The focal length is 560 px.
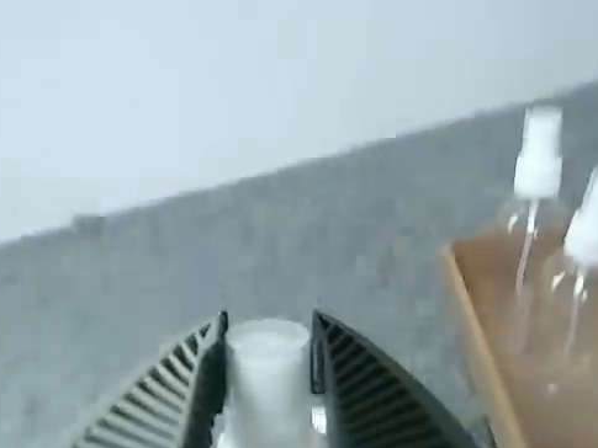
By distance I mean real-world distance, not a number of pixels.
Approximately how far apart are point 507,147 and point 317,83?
0.212 m

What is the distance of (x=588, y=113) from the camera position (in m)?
0.575

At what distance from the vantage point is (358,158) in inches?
24.74

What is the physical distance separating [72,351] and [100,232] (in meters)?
0.169

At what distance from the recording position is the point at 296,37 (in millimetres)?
551

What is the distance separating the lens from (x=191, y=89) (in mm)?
582

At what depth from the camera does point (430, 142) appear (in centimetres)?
62.1

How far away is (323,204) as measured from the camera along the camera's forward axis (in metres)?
0.587

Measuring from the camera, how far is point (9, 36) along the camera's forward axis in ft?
1.757

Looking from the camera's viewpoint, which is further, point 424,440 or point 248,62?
point 248,62

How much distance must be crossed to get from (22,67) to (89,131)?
9.2 cm

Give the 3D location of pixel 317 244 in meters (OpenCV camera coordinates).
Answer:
(0.018, 0.020, 0.546)

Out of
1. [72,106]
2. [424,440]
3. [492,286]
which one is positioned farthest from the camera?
[72,106]

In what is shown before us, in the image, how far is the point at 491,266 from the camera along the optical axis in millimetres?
430

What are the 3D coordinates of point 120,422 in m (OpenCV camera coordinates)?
(-0.030, 0.033, 0.091)

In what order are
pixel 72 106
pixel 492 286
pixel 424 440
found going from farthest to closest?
pixel 72 106
pixel 492 286
pixel 424 440

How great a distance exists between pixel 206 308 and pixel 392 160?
0.857ft

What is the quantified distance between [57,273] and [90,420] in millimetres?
554

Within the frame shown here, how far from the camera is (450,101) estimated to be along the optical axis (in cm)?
63.3

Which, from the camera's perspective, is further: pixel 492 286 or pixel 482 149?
pixel 482 149

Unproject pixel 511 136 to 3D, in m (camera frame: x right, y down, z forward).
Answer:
(0.228, -0.095, 0.604)

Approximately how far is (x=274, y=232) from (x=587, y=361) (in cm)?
30.8

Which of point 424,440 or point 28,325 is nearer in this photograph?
point 424,440
